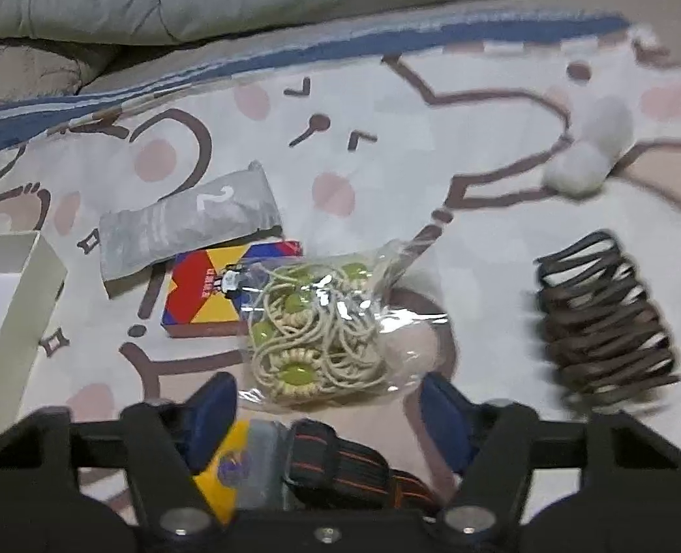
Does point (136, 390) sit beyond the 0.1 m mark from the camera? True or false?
True.
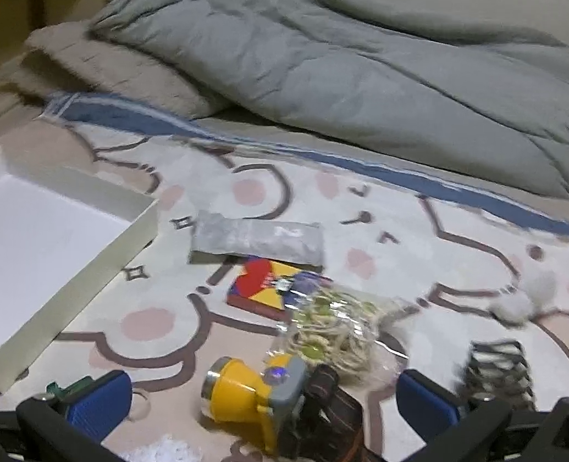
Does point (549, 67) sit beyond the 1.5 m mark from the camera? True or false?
False.
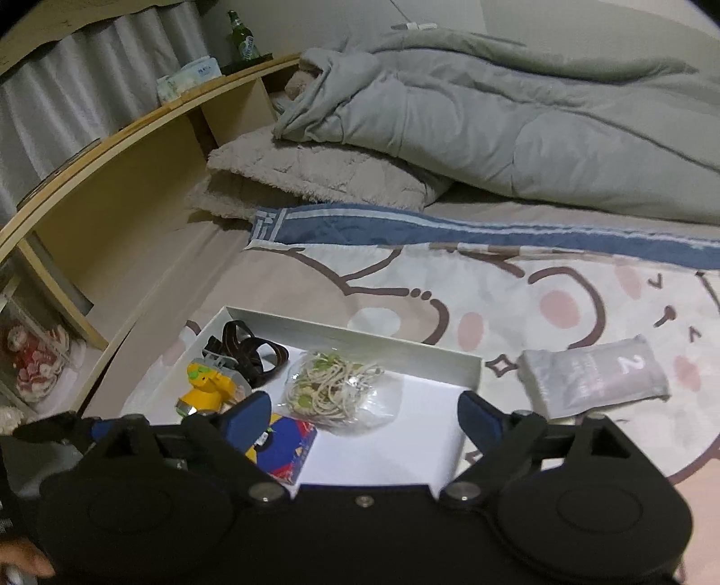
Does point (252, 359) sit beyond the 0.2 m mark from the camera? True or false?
True.
